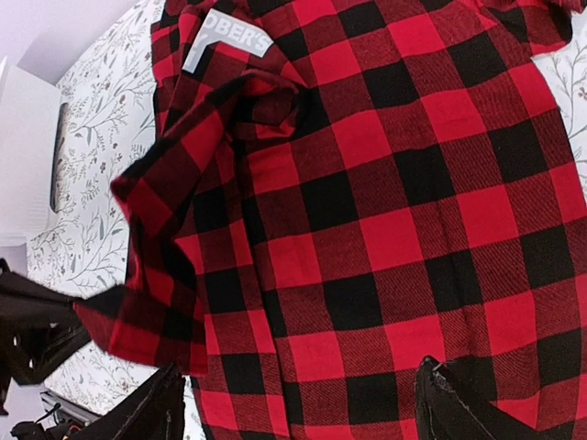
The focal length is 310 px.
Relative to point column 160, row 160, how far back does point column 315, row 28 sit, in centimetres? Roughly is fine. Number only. 7
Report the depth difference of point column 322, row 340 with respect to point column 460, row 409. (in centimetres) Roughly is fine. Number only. 17
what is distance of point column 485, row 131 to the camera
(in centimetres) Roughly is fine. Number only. 20
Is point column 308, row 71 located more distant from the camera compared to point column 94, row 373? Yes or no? no
